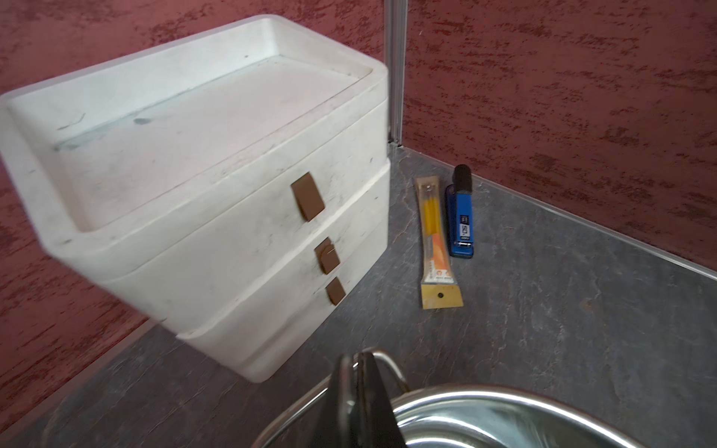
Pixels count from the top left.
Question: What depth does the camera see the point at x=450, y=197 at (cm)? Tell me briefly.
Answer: From the lens, the point at x=450, y=197 is about 45.5 cm away.

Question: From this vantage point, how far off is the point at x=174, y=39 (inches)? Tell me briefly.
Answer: The range from the camera to the point at x=174, y=39 is 10.8 in.

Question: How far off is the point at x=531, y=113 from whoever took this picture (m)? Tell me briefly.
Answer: Along the camera's viewing axis, the point at x=531, y=113 is 0.443 m out.

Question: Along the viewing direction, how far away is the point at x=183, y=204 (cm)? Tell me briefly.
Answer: In this image, the depth of the point at x=183, y=204 is roughly 14.4 cm.

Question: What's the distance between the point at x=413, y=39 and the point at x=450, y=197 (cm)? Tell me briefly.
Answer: The 3D distance between the point at x=413, y=39 and the point at x=450, y=197 comes to 31.4 cm.

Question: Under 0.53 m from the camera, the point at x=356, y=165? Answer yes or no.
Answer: Yes.

